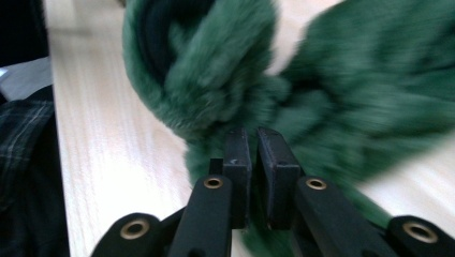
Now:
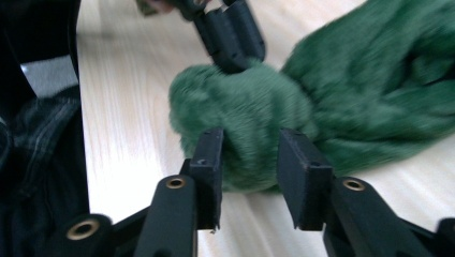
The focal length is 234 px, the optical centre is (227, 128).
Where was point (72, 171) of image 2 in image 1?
[52, 179]
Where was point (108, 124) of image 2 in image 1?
[88, 127]
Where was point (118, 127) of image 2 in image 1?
[98, 130]
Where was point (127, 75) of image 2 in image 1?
[106, 73]
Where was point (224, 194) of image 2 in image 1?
hidden
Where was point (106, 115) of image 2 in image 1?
[85, 117]
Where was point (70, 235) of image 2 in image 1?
on the gripper
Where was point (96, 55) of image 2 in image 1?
[71, 52]
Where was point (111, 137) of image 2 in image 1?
[90, 141]
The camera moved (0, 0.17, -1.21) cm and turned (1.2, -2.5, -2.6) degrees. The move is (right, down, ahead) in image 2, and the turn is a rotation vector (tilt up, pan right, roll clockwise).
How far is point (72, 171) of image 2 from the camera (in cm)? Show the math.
Same point in image 1: (52, 179)
Lens distortion: small
Without the rotation = (52, 179) rotated by (-1.2, 2.5, 2.6) degrees = (65, 175)
Shift in x = 65 - 72 = -7 px, too small to triangulate
Depth ≈ 26.6 cm
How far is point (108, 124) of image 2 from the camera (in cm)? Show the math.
Same point in image 1: (88, 127)
Lens distortion: small
Without the rotation = (88, 127) rotated by (-1.2, 2.5, 2.6) degrees = (102, 126)
Shift in x = 102 - 108 = -6 px, too small to triangulate
Depth ≈ 20.2 cm
